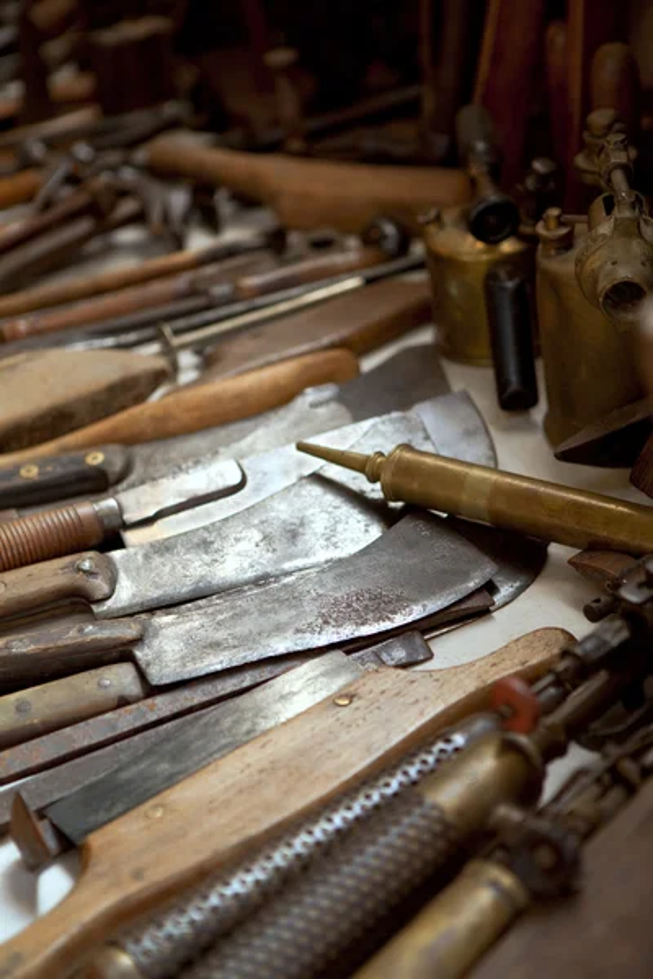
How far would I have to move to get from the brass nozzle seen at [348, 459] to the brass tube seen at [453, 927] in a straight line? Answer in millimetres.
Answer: 434mm.
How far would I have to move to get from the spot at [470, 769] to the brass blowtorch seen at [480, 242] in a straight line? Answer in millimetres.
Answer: 572mm.
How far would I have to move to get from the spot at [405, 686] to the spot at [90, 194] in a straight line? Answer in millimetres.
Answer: 899mm.
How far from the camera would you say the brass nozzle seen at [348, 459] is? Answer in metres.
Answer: 1.263m.
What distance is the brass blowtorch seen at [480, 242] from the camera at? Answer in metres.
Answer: 1.414m.
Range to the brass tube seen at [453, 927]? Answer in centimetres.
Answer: 91.4cm.
